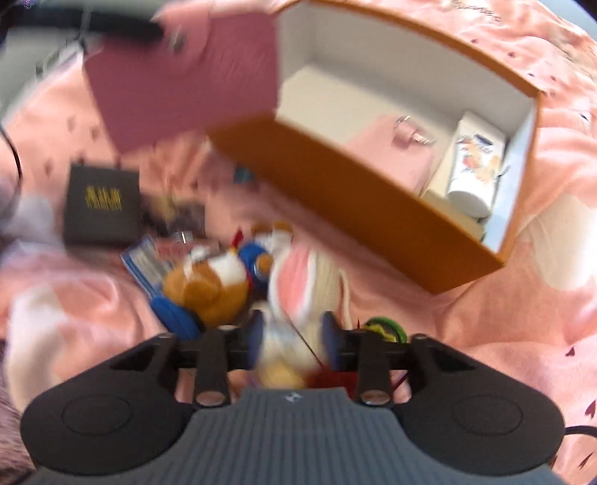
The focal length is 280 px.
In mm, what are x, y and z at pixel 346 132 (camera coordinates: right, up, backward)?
(61, 138, -302)

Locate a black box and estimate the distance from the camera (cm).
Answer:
(101, 205), 20.2 cm

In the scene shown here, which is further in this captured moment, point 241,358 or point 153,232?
point 153,232

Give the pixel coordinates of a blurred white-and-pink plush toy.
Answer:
[299, 284]

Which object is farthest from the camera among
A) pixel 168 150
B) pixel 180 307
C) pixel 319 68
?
pixel 319 68

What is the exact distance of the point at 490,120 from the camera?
0.806ft

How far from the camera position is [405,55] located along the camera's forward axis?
0.253 m

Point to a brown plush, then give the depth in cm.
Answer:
(209, 287), 18.2 cm

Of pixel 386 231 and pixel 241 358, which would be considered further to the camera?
pixel 386 231

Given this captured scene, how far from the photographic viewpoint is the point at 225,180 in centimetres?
32.3

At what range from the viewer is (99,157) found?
0.795 feet

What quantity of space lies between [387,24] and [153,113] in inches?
11.07

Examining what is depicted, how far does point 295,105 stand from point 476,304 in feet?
1.011

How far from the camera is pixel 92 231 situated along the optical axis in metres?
0.193

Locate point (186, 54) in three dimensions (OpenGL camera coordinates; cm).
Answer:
(-5.0, 9.2, -10.0)

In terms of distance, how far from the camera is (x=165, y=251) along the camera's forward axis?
9.44 inches

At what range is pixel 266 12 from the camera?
0.102m

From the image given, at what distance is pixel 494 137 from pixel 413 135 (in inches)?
4.74

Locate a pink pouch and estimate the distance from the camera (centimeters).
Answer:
[388,149], 22.8 centimeters

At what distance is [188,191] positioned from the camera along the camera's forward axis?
324 millimetres

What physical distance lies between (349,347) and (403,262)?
0.515 feet
